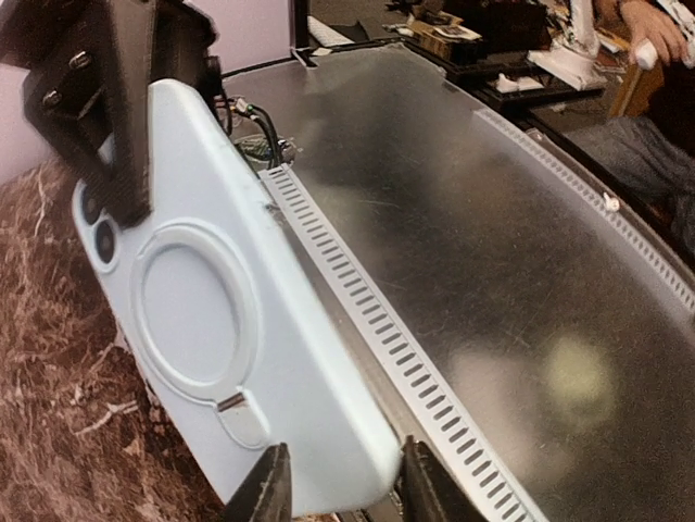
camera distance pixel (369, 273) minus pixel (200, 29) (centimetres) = 20.6
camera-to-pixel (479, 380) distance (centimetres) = 28.5
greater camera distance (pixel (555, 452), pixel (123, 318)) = pixel (555, 452)
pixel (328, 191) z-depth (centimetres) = 42.0
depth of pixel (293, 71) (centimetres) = 63.5
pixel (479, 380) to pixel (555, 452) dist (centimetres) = 9.4
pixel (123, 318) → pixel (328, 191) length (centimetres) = 32.3
